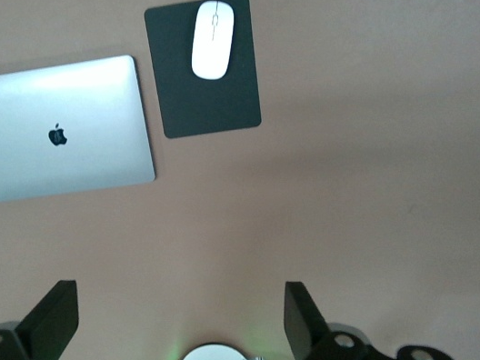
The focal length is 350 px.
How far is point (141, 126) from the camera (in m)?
0.588
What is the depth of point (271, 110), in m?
0.586
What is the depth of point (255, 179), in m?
0.619
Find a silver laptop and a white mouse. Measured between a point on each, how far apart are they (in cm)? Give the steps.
Silver laptop: pixel (57, 130), depth ~ 59.2 cm
White mouse: pixel (215, 19), depth ~ 53.0 cm
Gap across the image ~ 30.8 cm
Depth gap = 59.2 - 53.0 = 6.2 cm
Distance = sqrt(gap across the image**2 + depth gap**2) = sqrt(30.8**2 + 6.2**2) = 31.4 cm
